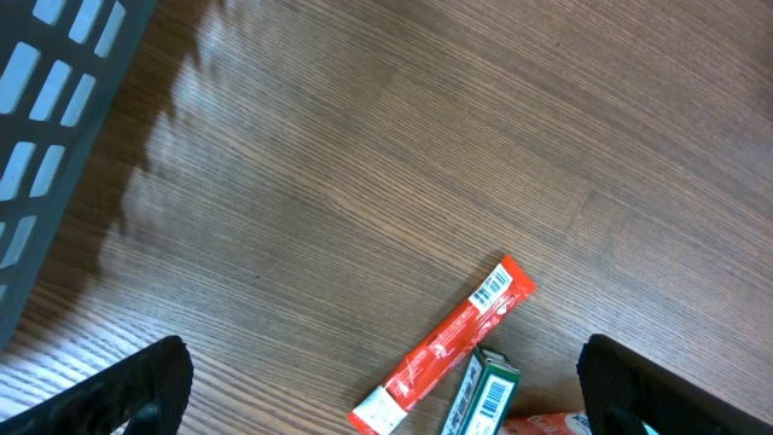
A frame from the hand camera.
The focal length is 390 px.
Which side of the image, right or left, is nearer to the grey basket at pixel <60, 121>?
Left.

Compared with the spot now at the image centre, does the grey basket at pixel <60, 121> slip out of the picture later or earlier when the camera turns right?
Earlier.

